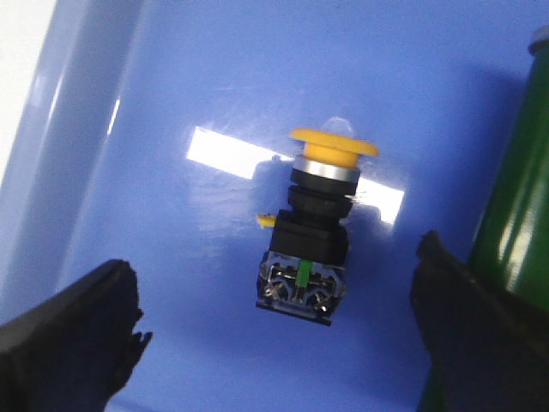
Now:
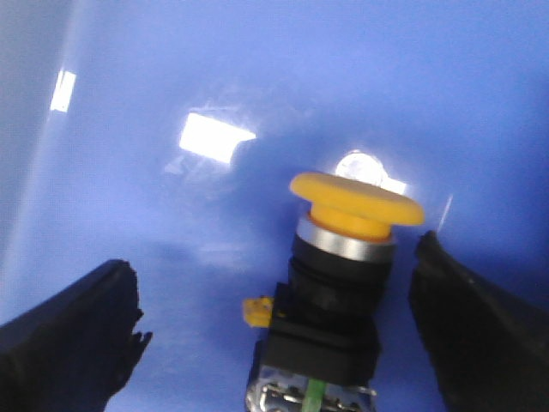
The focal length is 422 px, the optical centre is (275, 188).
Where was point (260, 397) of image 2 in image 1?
[268, 274]
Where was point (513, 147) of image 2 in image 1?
[445, 113]
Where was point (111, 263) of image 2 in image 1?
on the gripper
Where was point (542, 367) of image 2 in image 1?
on the gripper
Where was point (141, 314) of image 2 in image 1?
on the gripper
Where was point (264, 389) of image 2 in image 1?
[271, 267]
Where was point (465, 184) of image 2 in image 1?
[412, 139]
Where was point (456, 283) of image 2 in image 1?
on the gripper
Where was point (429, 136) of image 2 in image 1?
[387, 105]
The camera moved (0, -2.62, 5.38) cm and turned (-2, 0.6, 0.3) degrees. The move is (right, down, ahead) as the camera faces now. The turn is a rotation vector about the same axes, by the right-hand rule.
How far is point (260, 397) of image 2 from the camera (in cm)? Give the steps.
Same point in image 1: (268, 274)
Lens distortion: small
Corrected for the turn = (268, 274) rotated by (2, -0.6, -0.3) degrees = (264, 259)
Shift in y = 259 - 397 = -138 px
Pixels from centre = 259 - 188 = 71 px
Depth = (focal length * move down - pixels from centre * move ahead) / shift = (422 * (-2.62) - 71 * 5.38) / (-138) = (-1105.64 - 381.98) / (-138) = -1487.62 / (-138) = 10.8 cm
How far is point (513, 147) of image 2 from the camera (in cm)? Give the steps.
Same point in image 1: (445, 113)
Lens distortion: small
Corrected for the turn = (445, 113) rotated by (2, -0.6, -0.3) degrees = (441, 97)
Shift in x = 441 - 513 = -72 px
Pixels from centre = 441 - 275 = 166 px
Depth = (focal length * move right - pixels from centre * move ahead) / shift = (422 * 0 - 166 * 5.38) / (-72) = (0 - 893.08) / (-72) = -893.08 / (-72) = 12.4 cm
